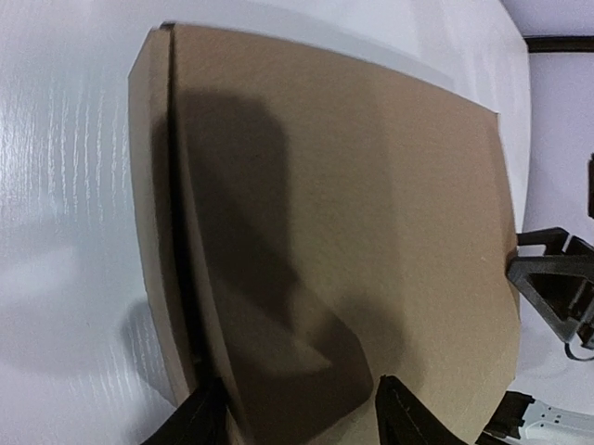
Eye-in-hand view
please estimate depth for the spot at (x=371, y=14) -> Roughly 201mm from the viewpoint.
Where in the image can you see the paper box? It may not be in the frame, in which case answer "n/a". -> (x=353, y=204)
